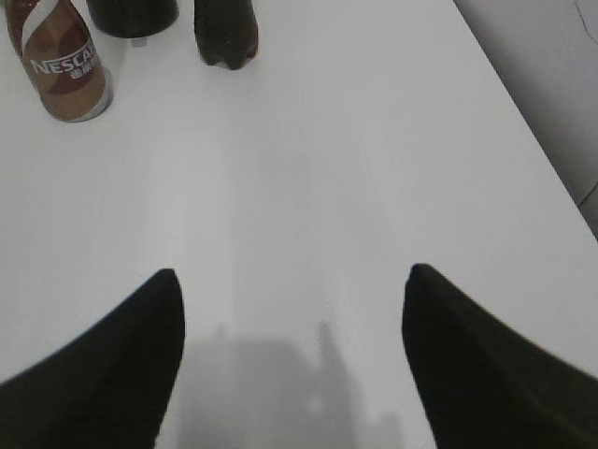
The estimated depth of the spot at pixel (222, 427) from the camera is 269 mm.
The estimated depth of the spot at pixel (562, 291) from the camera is 330 mm.
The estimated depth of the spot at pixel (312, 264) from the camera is 337 mm.
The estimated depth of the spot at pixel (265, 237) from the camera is 350 mm.
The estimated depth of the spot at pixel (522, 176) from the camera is 396 mm.
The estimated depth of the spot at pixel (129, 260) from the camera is 333 mm.
